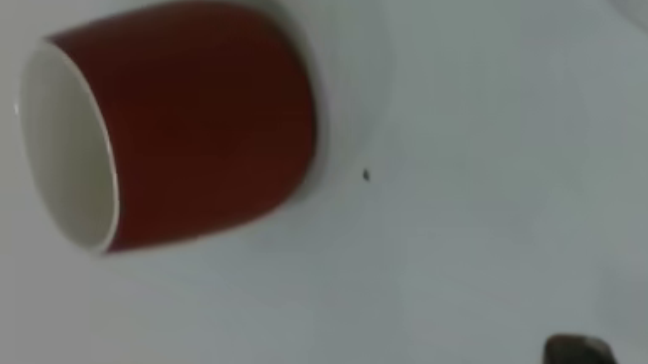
Question: How wide is the red cup where the fingers would close on it, in cm? Digits only.
Answer: 11

Question: What's the depth of the red cup in this frame, in cm? Digits only.
Answer: 36

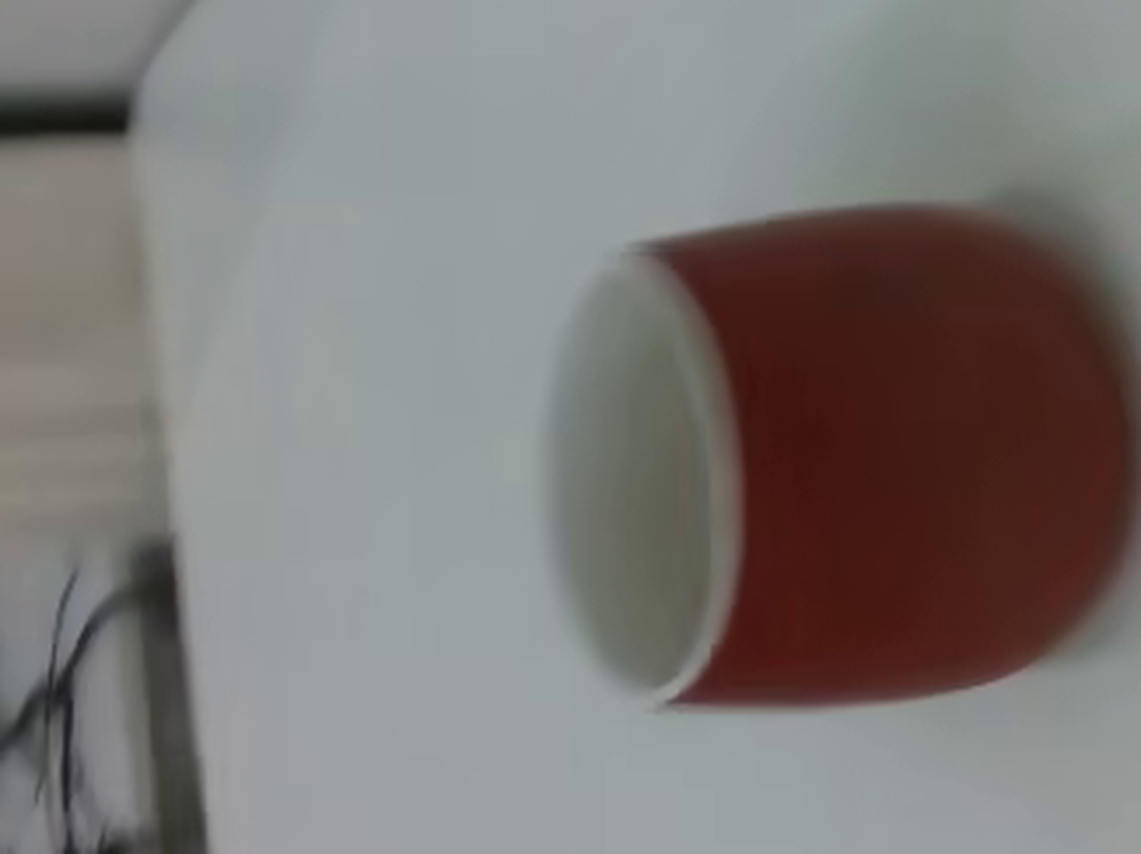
Question: What's the depth of the red cup in this frame, in cm? Digits only.
Answer: 35

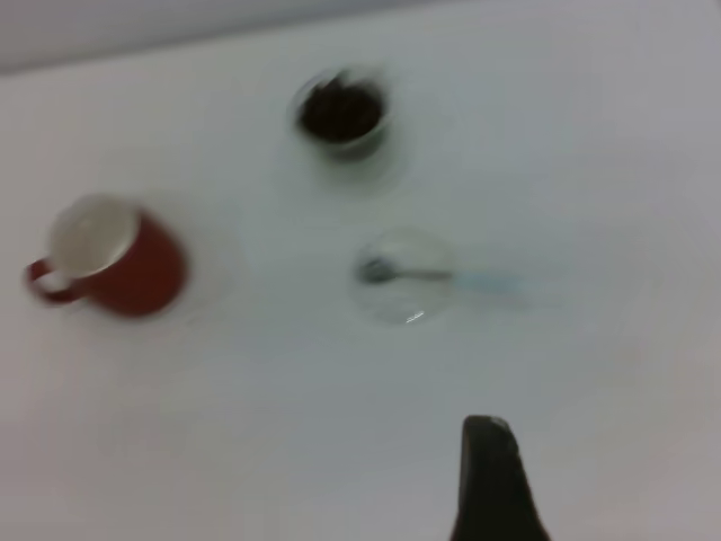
Question: What's the depth of the red cup in this frame, in cm? Digits only.
Answer: 53

